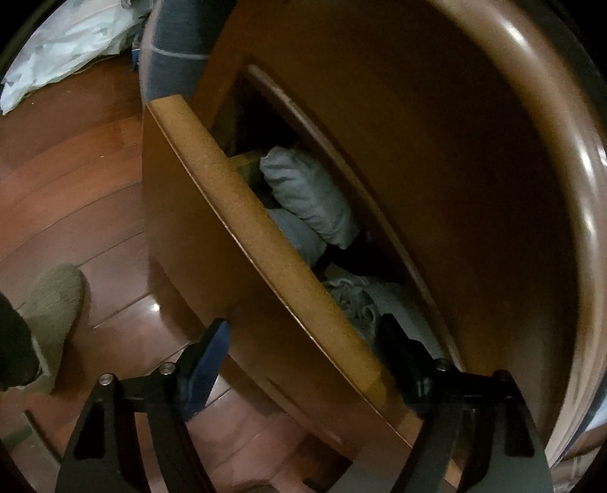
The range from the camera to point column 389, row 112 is 0.054 m.
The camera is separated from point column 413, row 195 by 0.067 m.
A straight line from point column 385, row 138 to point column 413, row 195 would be 0.020 m long.
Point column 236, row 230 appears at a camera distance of 0.082 m.
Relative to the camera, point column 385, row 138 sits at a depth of 0.062 m.
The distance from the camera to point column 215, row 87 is 0.096 m.
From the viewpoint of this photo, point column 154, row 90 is 0.098 m away.
